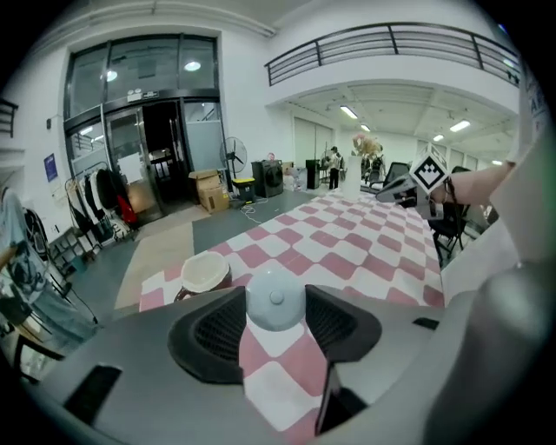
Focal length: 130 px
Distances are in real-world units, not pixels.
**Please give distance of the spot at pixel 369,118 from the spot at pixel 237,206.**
532.1 centimeters

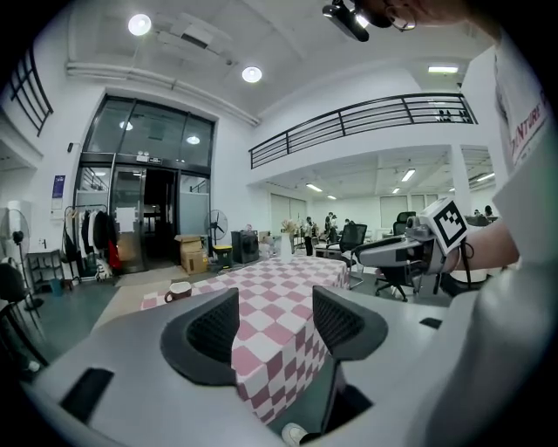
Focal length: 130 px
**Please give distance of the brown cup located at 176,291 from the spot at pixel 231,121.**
509.8 centimeters

